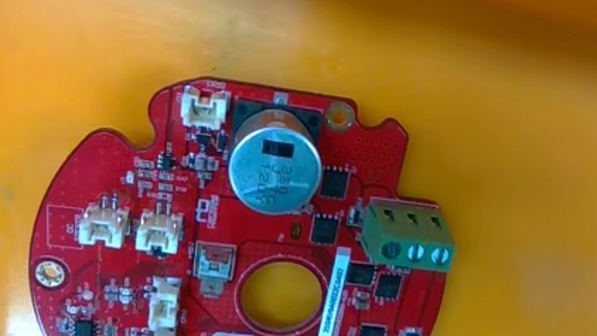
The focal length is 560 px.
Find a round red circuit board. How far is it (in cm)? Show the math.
Location: (238, 281)
Edges: (30, 244), (440, 307)
Apparent size = sqrt((440 - 30)**2 + (307 - 244)**2) = 415 px
True size ~ 9.3 cm
Distance from the camera = focal length * true size / apparent size = 560 * 9.3 / 415 = 12.5 cm
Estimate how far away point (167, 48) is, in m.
0.11
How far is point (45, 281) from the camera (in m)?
0.12
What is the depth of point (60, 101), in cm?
12.0
